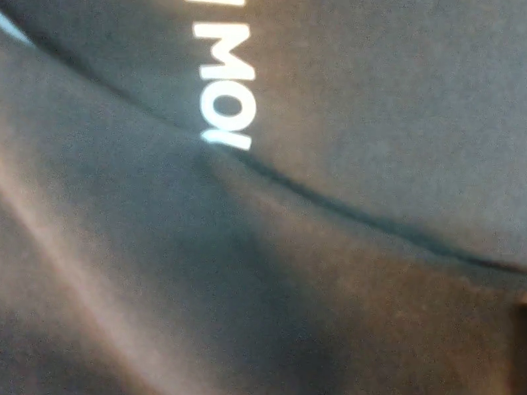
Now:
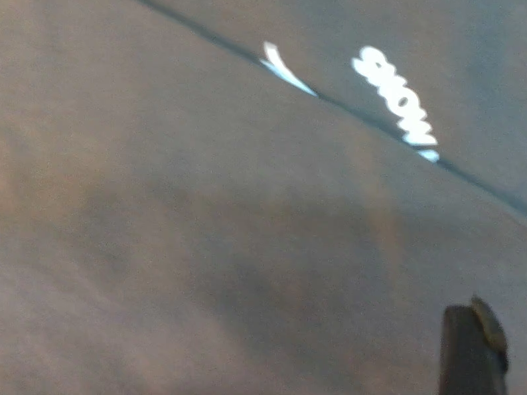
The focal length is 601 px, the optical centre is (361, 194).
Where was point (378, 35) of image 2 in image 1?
out of view
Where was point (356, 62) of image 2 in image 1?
out of view
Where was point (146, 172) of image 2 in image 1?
out of view
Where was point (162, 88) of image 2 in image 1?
out of view
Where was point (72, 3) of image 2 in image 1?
out of view
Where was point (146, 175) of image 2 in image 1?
out of view
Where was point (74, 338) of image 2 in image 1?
out of view
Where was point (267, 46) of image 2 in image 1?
out of view
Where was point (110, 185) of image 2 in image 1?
out of view
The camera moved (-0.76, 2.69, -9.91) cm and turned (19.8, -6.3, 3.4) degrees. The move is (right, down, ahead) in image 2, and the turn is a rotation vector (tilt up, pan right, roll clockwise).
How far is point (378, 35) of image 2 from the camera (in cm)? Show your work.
Match in image 1: out of view, so can't triangulate
Depth by eye ≈ 19.3 cm
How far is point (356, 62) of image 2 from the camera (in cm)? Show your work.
Match in image 1: out of view, so can't triangulate
Depth by eye ≈ 19.4 cm
